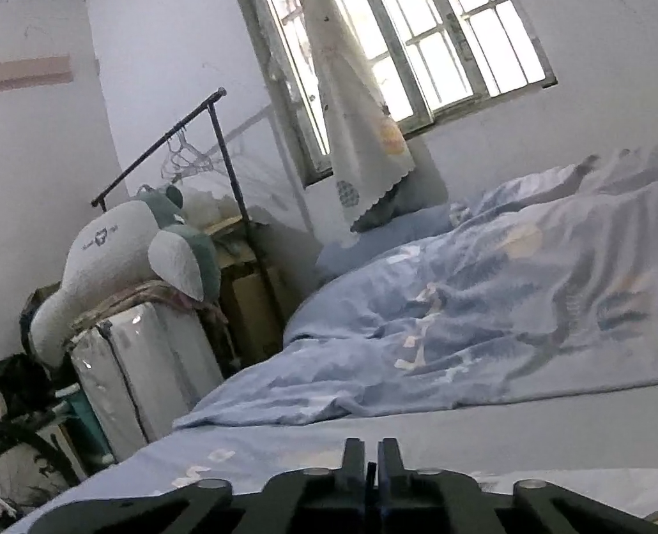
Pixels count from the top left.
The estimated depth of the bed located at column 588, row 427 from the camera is 1.4 feet.
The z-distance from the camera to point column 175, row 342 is 4.5 feet.
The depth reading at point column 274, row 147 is 5.8 feet.
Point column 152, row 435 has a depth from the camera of 4.1 feet.
